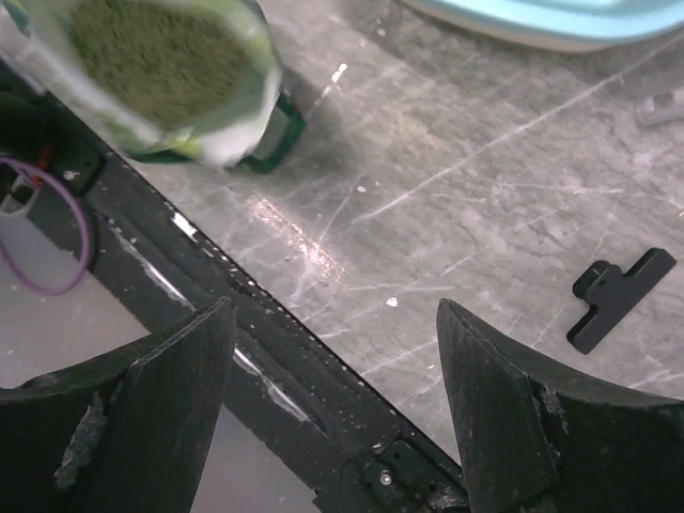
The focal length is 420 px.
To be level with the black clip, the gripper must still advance 10.5 cm.
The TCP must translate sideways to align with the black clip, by 21.6 cm to the right.
